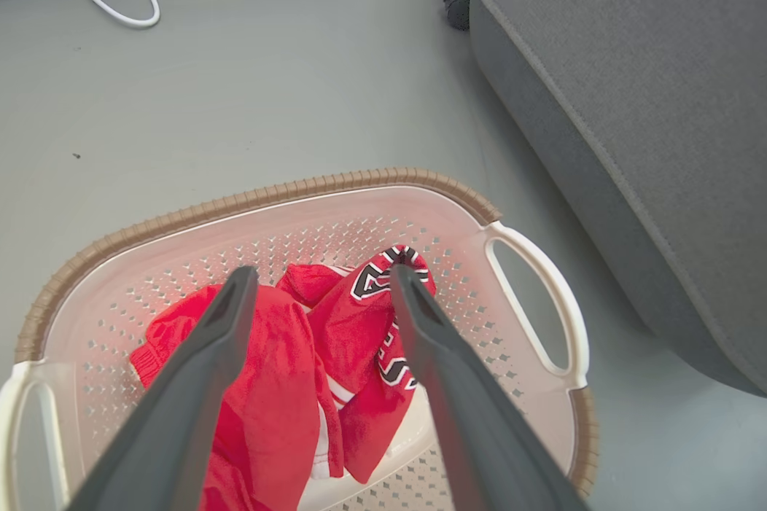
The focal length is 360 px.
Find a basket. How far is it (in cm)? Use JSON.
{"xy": [326, 219], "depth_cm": 26.5}
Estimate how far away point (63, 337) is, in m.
0.187
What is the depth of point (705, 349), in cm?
30.5
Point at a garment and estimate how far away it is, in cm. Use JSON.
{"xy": [316, 399], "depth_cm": 22.0}
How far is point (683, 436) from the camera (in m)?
0.381
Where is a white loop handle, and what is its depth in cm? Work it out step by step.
Pixel: (501, 234)
Edges: (505, 226), (585, 385)
Span in the image = √((585 - 505)² + (385 - 226)²) = 178 px
Actual span ≈ 10.7 cm
Distance from the camera = focal length × actual span / span in the image = 360 × 10.7 / 178 = 21.6 cm
